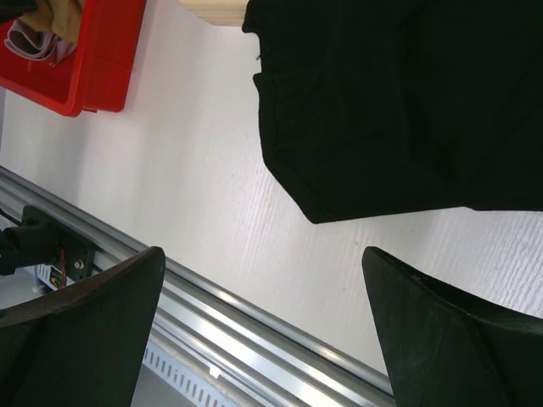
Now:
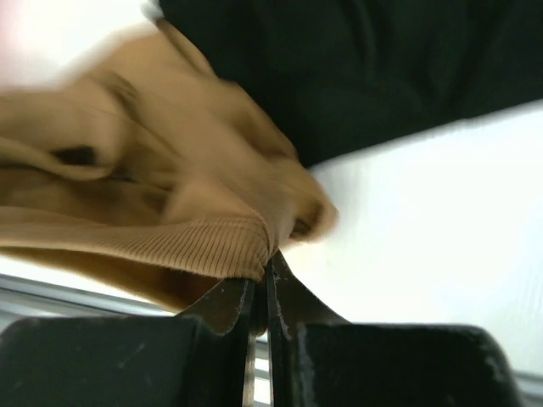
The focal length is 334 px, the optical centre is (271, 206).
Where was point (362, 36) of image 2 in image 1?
[400, 123]
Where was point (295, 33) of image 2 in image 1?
[351, 108]
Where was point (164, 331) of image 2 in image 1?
on the gripper
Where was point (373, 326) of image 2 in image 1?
on the gripper
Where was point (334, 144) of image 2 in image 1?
[368, 196]
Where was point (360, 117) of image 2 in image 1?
[392, 180]
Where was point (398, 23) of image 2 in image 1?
[432, 117]
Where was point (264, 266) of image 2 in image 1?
on the gripper
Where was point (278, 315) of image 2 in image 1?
on the gripper
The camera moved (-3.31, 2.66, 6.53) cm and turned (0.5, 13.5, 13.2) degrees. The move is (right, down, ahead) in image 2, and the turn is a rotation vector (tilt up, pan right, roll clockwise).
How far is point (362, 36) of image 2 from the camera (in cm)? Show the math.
Same point in image 1: (400, 123)
Lens distortion: small
With the camera's turn undone = (400, 123) rotated by (-0.5, -13.5, -13.2) degrees = (296, 113)
Disparity in y = 113 - 36 = 77 px
Pixels from centre = 113 - 206 = -93 px
Depth = (focal length * move down - pixels from centre * move ahead) / disparity = (334 * 2.66 - (-93) * 6.53) / 77 = (888.44 - (-607.29)) / 77 = 1495.73 / 77 = 19.4 cm
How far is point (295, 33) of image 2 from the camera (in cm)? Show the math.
Same point in image 1: (351, 108)
Lens distortion: small
With the camera's turn undone = (351, 108) rotated by (-0.5, -13.5, -13.2) degrees = (248, 107)
Disparity in y = 107 - 33 = 74 px
Pixels from centre = 107 - 206 = -99 px
Depth = (focal length * move down - pixels from centre * move ahead) / disparity = (334 * 2.66 - (-99) * 6.53) / 74 = (888.44 - (-646.47)) / 74 = 1534.91 / 74 = 20.7 cm
